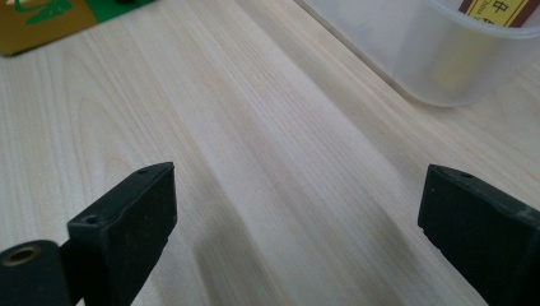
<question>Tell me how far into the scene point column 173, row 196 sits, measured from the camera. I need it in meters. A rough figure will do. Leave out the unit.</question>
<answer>0.08</answer>
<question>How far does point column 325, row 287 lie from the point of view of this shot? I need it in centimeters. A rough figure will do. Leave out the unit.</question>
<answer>10</answer>
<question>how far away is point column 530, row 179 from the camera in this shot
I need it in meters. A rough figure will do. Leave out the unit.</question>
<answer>0.12</answer>
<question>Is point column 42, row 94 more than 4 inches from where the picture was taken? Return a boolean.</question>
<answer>true</answer>
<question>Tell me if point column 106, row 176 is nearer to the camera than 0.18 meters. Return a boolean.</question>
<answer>true</answer>
